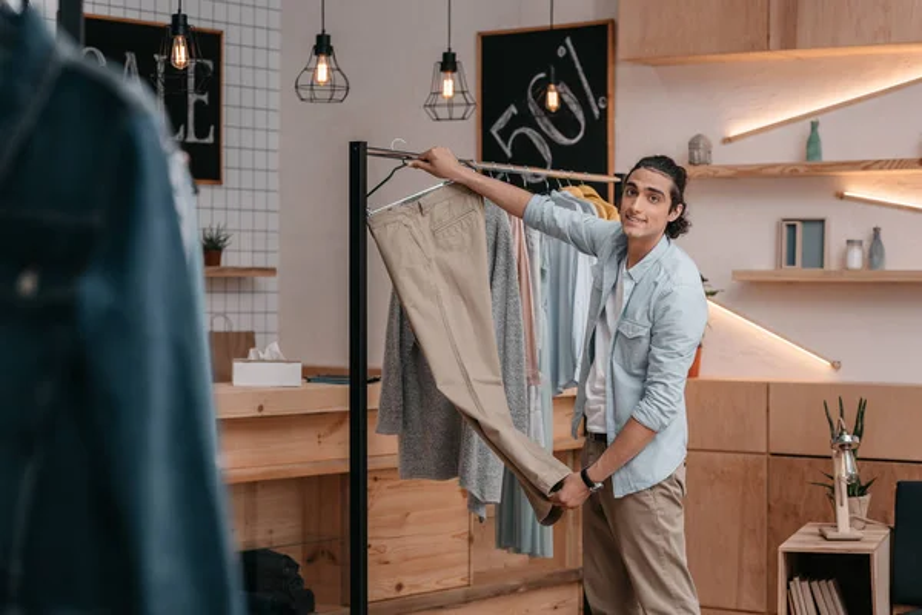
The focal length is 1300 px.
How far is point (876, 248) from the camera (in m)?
5.891
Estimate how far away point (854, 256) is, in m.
5.910
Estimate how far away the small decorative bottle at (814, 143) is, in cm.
604.7
